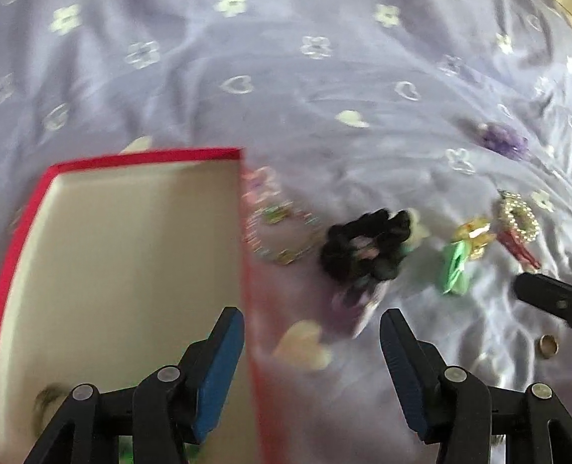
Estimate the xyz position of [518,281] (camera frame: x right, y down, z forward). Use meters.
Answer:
(0.141, 0.030, 0.148)

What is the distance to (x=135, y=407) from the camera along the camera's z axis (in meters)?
0.06

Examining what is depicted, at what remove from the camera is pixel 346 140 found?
0.32 m

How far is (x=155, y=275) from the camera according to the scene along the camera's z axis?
22.1cm

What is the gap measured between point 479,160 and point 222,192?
0.32 metres

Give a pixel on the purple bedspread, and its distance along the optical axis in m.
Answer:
[275, 57], 0.379 m

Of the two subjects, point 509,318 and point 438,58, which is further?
point 438,58

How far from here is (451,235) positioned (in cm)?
25.8

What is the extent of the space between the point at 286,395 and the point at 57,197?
28.5cm

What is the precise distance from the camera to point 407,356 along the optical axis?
0.266 feet

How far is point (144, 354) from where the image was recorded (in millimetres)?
183

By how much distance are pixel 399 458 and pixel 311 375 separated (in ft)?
0.26

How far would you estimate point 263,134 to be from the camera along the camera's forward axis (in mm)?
315

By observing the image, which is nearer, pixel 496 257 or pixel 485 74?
pixel 496 257

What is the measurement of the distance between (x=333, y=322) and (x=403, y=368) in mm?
126

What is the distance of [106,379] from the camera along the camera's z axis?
0.548 feet

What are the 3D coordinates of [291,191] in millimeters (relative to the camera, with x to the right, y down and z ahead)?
(5, -37, 281)

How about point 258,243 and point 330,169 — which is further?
point 330,169
